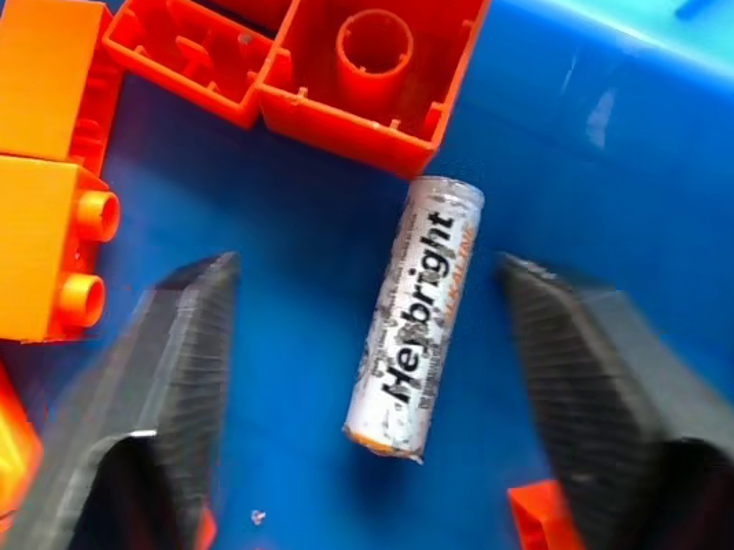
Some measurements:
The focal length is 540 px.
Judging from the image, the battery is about 51 mm long.
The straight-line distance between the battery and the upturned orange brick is 52 mm.
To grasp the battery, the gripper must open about 14 mm.
